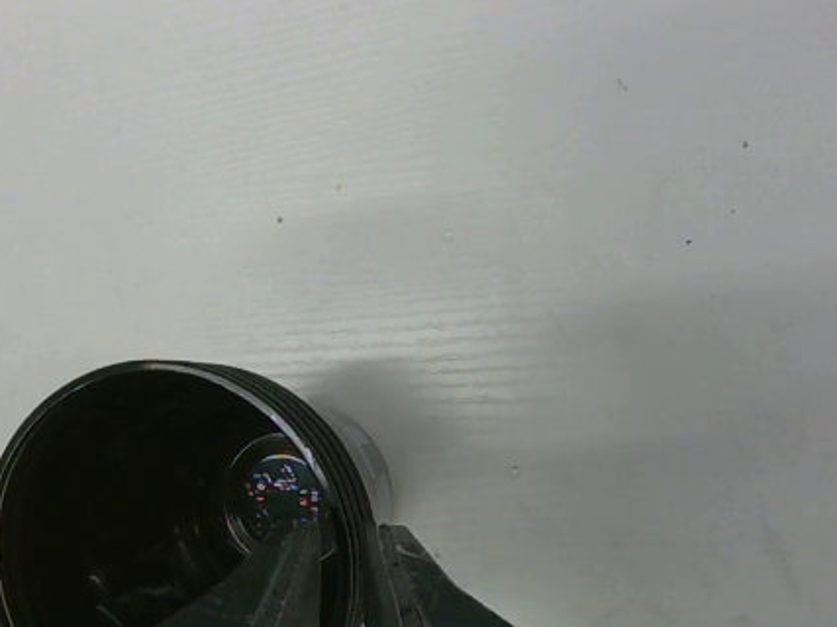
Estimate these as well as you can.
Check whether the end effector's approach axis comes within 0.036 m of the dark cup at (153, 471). No
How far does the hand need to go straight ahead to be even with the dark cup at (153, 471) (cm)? 3.5 cm ahead.
